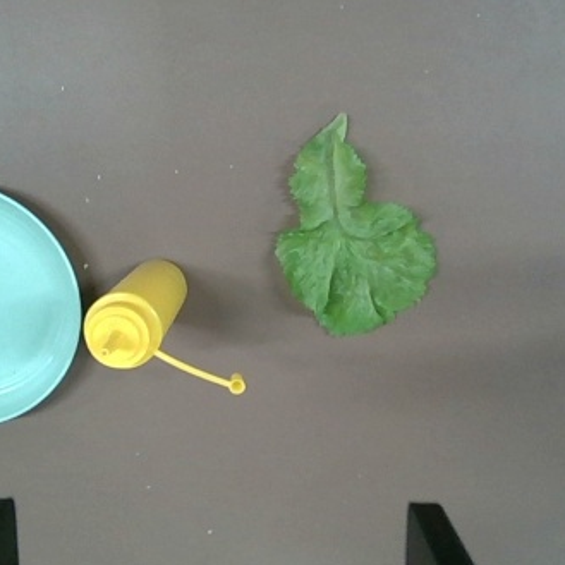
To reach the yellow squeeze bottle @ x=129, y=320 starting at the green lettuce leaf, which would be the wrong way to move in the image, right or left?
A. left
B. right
B.
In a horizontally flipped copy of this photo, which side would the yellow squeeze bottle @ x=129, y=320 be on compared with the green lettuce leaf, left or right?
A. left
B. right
B.
